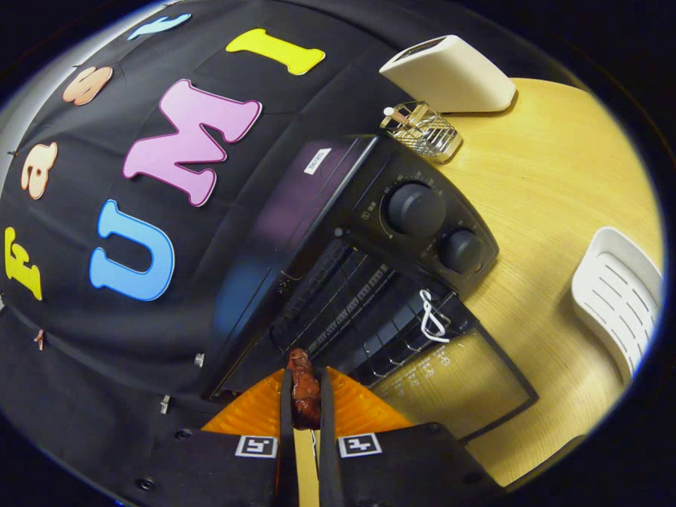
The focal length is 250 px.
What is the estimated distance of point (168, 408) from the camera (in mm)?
606

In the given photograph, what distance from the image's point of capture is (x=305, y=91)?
539mm

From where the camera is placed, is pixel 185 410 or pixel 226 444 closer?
pixel 226 444

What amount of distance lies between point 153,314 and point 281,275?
2.614 feet

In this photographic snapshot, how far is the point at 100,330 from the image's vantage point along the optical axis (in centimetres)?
55.6

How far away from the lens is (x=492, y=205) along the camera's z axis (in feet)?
0.84

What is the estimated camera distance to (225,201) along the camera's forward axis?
61.0 cm

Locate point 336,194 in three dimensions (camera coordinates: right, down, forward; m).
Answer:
(0.000, -0.039, 0.137)

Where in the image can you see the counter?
(560, 208)

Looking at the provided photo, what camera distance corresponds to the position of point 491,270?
22.6 centimetres

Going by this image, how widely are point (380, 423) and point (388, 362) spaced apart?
0.17 metres

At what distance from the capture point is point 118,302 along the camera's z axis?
0.59 metres

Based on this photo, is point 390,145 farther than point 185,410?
No

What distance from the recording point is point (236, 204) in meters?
0.62

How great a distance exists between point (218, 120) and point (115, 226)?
47.5cm

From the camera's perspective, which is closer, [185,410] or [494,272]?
[494,272]

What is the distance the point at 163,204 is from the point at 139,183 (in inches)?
4.29

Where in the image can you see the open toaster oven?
[356,268]

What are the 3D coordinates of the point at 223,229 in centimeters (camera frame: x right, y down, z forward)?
(-31.7, -8.1, 63.8)
